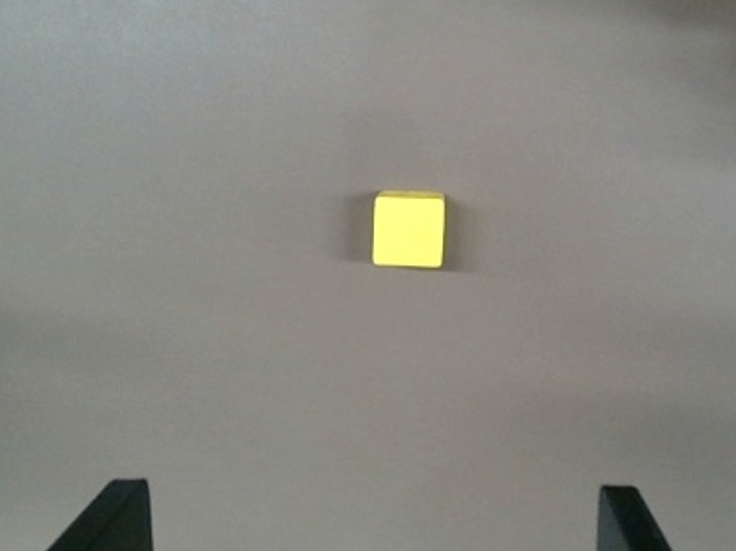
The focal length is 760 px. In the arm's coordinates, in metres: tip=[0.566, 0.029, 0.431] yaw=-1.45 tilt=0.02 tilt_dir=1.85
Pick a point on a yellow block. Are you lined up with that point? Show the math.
Yellow block: pixel (408, 215)
Where the gripper would land: (424, 247)
Gap right in the picture ≈ -0.011 m
Gap up in the picture ≈ 0.023 m
Picture right, in the arm's axes = (cos(yaw), sin(yaw)) = (cos(-1.45), sin(-1.45)) = (0.121, -0.993)
Picture up, in the arm's axes = (-sin(yaw), cos(yaw)) = (0.993, 0.121)
Move = gap right × picture right + gap up × picture up = -0.011 × (0.121, -0.993) + 0.023 × (0.993, 0.121) = (0.022, 0.014) m
Target = tip + move = (0.566, 0.029) + (0.022, 0.014) = (0.588, 0.043) m
Distance to move = √(0.022² + 0.014²) = 0.026 m
Lined up (within 0.02 m)? 0.026 ≥ 0.02, so no
